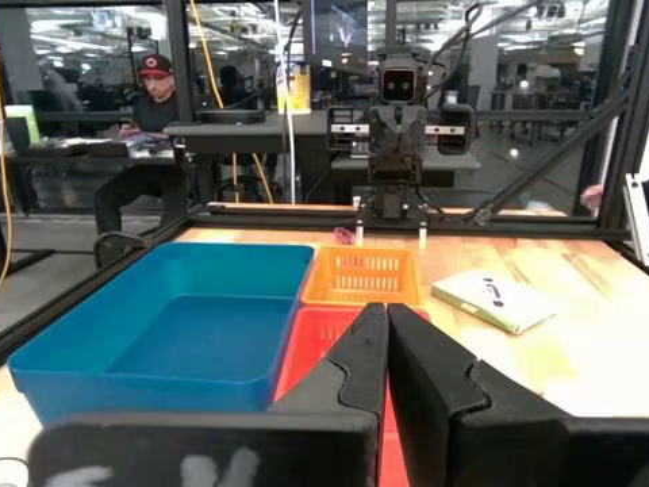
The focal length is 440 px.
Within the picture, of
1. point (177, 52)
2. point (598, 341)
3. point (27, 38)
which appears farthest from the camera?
point (27, 38)

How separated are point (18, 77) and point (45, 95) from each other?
21.7 cm

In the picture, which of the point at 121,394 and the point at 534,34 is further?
the point at 534,34

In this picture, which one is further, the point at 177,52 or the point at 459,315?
the point at 177,52

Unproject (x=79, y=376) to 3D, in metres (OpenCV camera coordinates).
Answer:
(-0.157, 0.085, 0.281)

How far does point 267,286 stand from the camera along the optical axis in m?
0.52

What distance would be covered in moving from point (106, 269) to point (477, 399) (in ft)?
1.95

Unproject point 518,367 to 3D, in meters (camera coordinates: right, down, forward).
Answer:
(0.175, 0.111, 0.387)

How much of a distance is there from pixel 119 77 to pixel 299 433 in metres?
3.64

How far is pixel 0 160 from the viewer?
6.537 ft

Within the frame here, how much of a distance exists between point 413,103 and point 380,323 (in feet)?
1.78

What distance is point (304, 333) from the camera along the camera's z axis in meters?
0.37

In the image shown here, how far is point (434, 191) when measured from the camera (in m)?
1.06

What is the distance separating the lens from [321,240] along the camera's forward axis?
0.73m

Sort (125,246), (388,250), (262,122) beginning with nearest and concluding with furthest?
1. (388,250)
2. (125,246)
3. (262,122)

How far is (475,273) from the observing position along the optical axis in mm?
545

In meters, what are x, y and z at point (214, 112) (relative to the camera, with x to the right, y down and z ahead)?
(-0.283, -0.335, 1.135)

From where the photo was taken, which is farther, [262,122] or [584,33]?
[584,33]

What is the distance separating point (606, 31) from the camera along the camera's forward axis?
2.73 meters

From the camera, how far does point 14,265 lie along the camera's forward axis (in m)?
2.67

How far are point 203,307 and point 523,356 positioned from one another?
13.45 inches

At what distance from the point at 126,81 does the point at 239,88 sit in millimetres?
846

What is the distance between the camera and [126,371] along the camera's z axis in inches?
15.27
